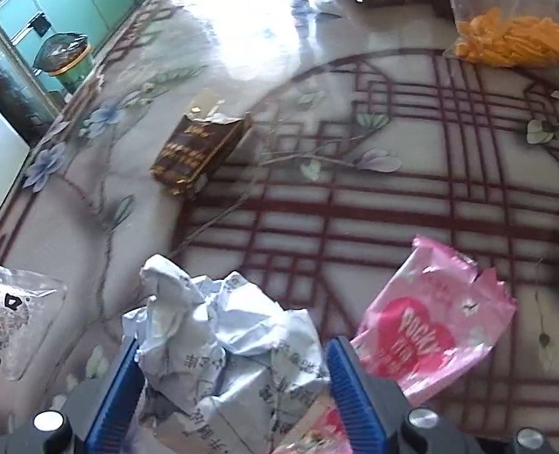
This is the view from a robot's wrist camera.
1. Between the point at (188, 31) and the point at (305, 48), which is at greater depth?
Between the point at (305, 48) and the point at (188, 31), the one that lies farther from the camera is the point at (188, 31).
2. Check whether the distance from the camera to the pink snack wrapper at (421, 330) is below 410 mm. True or false?
true
3. Using depth, how far is the point at (96, 96) from the point at (165, 72), in mm?
In the real scene, the point at (96, 96) and the point at (165, 72) are separated by 92 mm, point to point.
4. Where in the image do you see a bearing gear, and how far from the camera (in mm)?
This image doesn't seem to have a bearing gear in it.
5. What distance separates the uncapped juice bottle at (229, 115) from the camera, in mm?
I can't answer that: there isn't an uncapped juice bottle in the photo.
